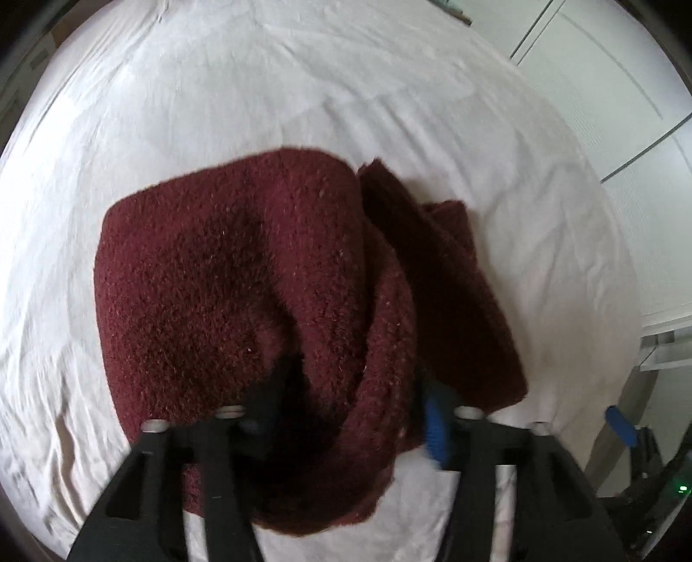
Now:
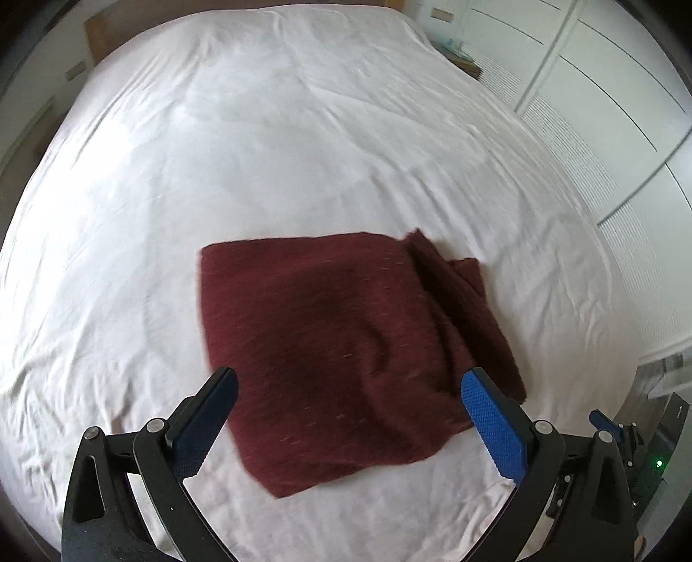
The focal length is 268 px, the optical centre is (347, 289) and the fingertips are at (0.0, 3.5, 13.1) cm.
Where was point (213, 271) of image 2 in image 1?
[106, 240]
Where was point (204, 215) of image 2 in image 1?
[125, 174]
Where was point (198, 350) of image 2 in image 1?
[99, 340]
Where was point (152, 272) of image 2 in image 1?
[74, 249]
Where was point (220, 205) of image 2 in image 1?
[143, 160]
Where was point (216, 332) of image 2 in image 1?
[102, 320]
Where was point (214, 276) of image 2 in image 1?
[105, 246]
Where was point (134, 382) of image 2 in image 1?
[66, 377]
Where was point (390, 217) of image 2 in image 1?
[343, 148]
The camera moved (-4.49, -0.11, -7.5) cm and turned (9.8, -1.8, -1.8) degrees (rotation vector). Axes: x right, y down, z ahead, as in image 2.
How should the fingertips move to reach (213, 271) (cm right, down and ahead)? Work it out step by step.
In image 1: (106, 240)
Lens distortion: too large to triangulate
Depth ≈ 22.9 cm
Right of the camera ≈ -12.6 cm
Down from the camera ≈ -1.7 cm
Offset = (right, down, depth) - fingertips = (-12.6, -1.7, 22.9) - (0.0, 3.5, 13.1) = (-12.6, -5.2, 9.8) cm
Between the fingers? no
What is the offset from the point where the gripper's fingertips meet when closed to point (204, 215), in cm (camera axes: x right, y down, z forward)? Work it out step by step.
In image 1: (125, 174)
Lens distortion: too large to triangulate
Depth ≈ 27.0 cm
Right of the camera ≈ -16.6 cm
Down from the camera ≈ -8.6 cm
Offset = (right, down, depth) - fingertips = (-16.6, -8.6, 27.0) - (0.0, 3.5, 13.1) = (-16.6, -12.1, 13.9) cm
Between the fingers? no
